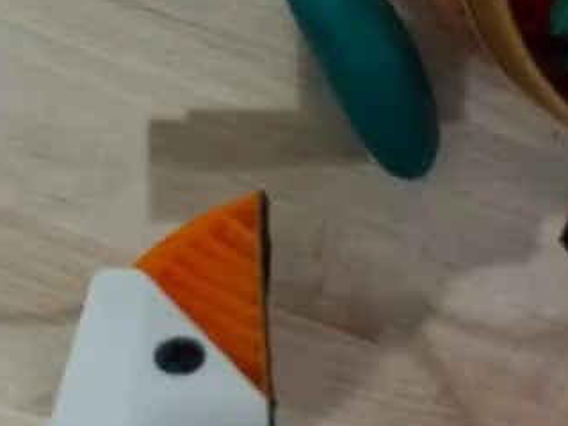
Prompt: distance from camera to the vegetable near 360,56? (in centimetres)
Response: About 21.5 centimetres from the camera.

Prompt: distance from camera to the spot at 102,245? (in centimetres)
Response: About 26.3 centimetres from the camera.

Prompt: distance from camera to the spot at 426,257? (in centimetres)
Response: About 28.1 centimetres from the camera.

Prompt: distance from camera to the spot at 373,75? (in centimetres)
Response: About 21.8 centimetres from the camera.

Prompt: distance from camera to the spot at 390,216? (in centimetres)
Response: About 27.2 centimetres from the camera.

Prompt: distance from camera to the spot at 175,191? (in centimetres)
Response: About 25.8 centimetres from the camera.

